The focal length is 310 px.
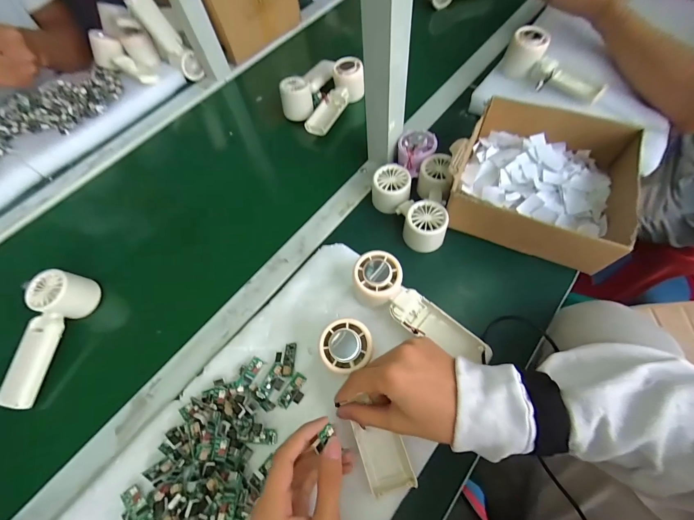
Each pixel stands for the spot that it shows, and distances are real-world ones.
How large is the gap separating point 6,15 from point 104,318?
0.678m

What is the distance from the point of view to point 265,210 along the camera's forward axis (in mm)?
914

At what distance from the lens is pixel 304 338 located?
0.378 m

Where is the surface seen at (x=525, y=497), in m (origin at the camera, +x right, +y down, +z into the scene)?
(0.227, 0.302, 0.395)

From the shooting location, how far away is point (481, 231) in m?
0.413

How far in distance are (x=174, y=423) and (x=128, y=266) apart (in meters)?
0.273

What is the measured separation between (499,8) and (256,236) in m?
0.809

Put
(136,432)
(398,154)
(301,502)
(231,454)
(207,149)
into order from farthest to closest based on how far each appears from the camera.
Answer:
(207,149) → (398,154) → (136,432) → (231,454) → (301,502)

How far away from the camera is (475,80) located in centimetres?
56.8

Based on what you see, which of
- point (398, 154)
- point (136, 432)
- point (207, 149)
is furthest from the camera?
point (207, 149)

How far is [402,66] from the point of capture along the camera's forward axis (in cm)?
37.8

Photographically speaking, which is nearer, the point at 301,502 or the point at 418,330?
the point at 301,502

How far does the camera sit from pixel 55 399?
0.396m

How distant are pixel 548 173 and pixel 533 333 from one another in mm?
228

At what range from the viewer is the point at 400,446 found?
30.1 centimetres

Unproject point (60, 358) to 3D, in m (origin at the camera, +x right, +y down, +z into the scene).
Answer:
(-0.376, 0.129, 0.408)

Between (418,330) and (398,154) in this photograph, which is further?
(398,154)

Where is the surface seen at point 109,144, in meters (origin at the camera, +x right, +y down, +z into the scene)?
(-0.446, -0.216, 0.583)

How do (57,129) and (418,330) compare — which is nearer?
(418,330)

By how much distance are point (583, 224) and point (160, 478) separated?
0.575 meters

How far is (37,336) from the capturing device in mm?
389

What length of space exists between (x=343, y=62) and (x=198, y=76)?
33.0cm

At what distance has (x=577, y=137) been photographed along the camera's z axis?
0.452m
